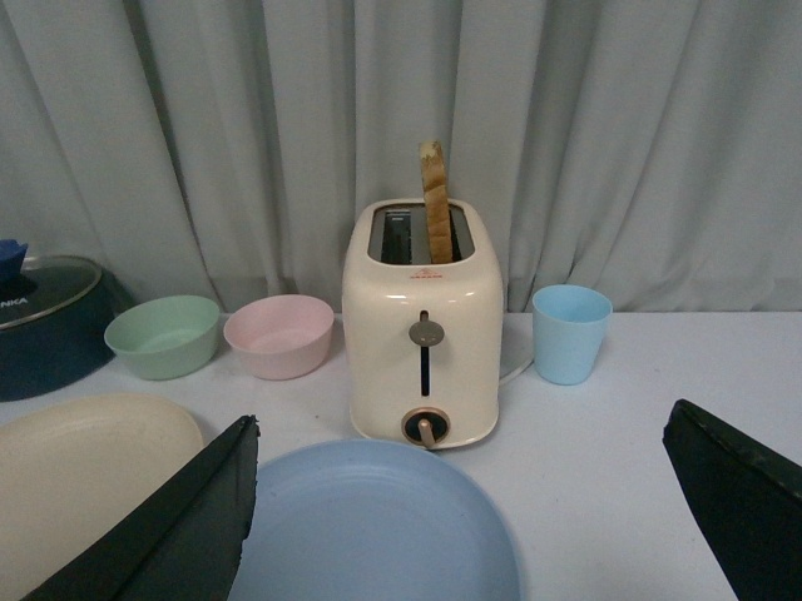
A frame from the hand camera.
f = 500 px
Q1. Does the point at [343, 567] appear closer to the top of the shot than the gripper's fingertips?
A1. no

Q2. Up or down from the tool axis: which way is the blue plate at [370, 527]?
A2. down

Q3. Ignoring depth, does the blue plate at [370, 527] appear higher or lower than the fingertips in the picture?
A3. lower

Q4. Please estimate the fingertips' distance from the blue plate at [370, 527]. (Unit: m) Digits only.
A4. 0.302

